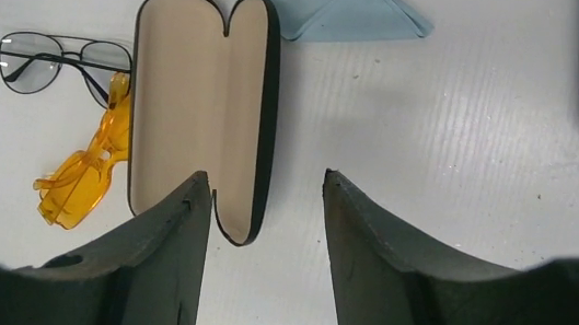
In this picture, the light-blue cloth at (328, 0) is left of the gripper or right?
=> right
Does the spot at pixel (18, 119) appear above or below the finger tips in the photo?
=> above
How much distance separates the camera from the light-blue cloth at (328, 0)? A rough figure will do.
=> approx. 28 cm
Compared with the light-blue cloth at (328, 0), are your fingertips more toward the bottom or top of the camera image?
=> bottom
